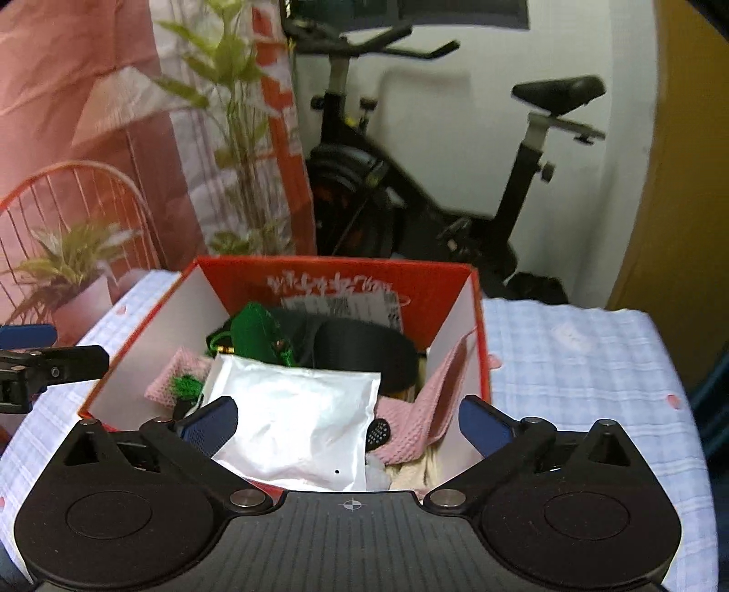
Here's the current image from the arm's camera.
In camera coordinates, the white pouch at <299, 421> has a depth of 249 mm.
In camera coordinates, the red box at <477, 328> has a depth of 247 mm.
In camera coordinates, the spot at pixel <454, 155> has a depth of 1039 mm.
In camera coordinates, the spot at pixel <541, 152> has a depth of 664 mm.
In camera coordinates, the spot at pixel <90, 123> has a depth of 409 mm.
In camera coordinates, the spot at pixel <331, 156> has a depth of 975 mm.
